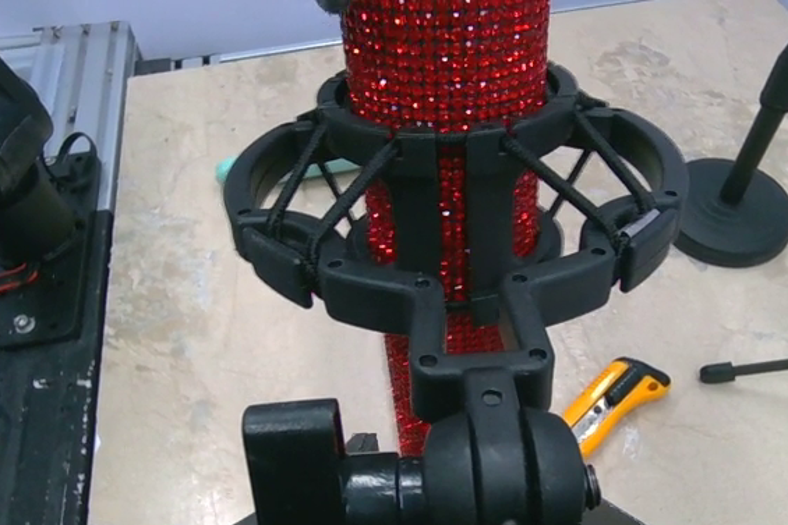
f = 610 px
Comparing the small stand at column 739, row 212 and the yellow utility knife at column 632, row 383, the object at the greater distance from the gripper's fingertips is the small stand.
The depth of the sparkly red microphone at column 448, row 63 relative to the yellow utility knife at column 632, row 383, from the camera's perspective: closer.
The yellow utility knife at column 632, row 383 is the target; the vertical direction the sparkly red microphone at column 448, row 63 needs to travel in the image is down.
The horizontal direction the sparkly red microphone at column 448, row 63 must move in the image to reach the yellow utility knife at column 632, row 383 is right.
